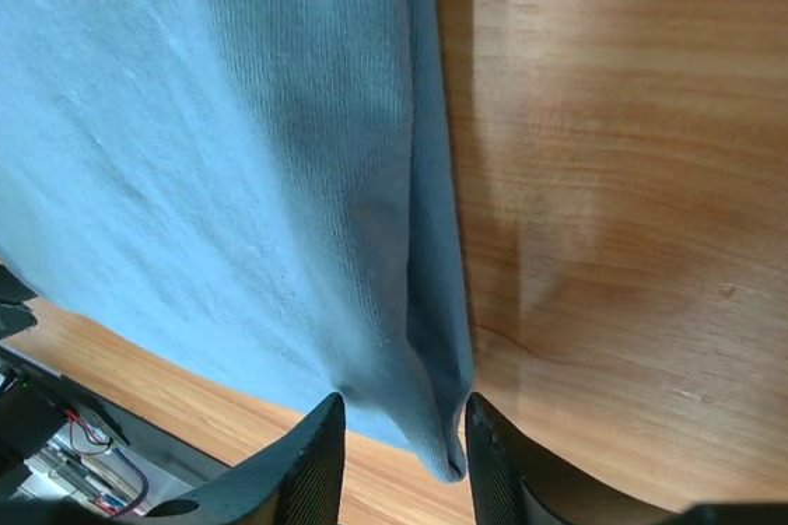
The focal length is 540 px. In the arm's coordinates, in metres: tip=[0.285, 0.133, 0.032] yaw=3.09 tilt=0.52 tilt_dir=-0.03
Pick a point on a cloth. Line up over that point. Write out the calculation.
Cloth: at (252, 147)
Where the gripper would land: (405, 407)
Offset right in the image: about -0.024 m
Offset up in the image: about 0.077 m
Image right, in the arm's axes = (cos(yaw), sin(yaw)) = (cos(3.09), sin(3.09)) = (-0.999, 0.052)
Image up, in the arm's axes = (-sin(yaw), cos(yaw)) = (-0.052, -0.999)
Move = offset right * image right + offset up * image up = -0.024 * (-0.999, 0.052) + 0.077 * (-0.052, -0.999) = (0.020, -0.078) m
Target = tip + move = (0.285, 0.133) + (0.020, -0.078) = (0.305, 0.055) m
Length of the move = sqrt(0.020^2 + (-0.078)^2) = 0.081 m
Already lined up (within 0.02 m)? 0.081 >= 0.02, so no
